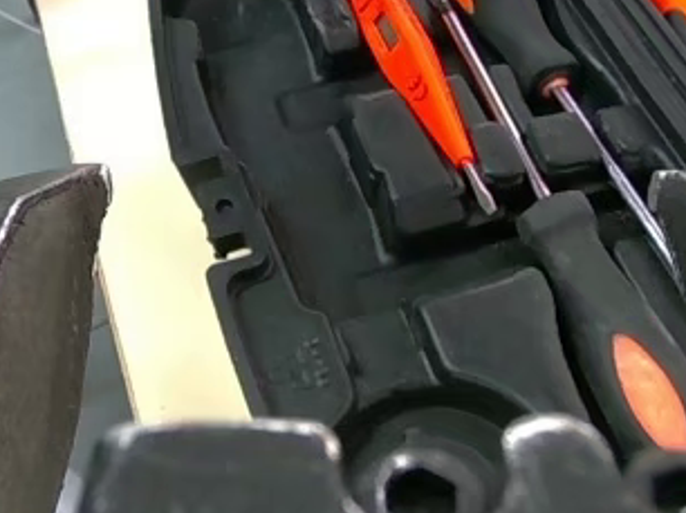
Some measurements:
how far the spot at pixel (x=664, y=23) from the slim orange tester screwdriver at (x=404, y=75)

I get 8.4 cm.

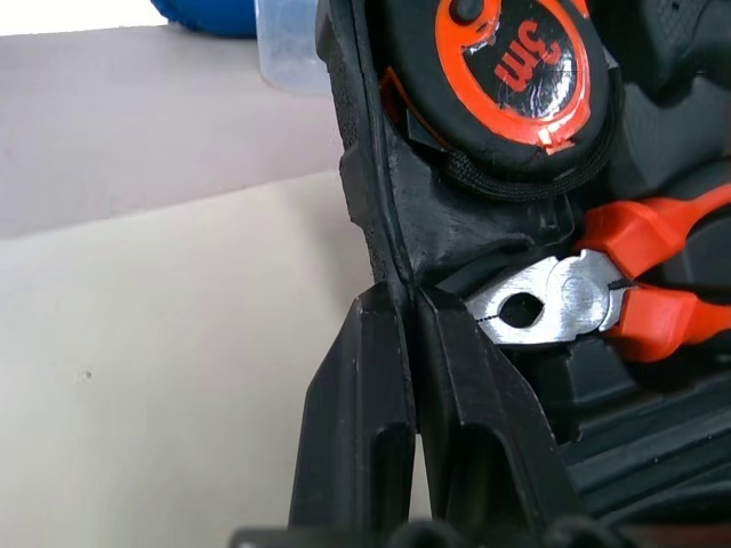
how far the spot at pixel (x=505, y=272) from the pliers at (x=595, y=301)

I get 2.6 cm.

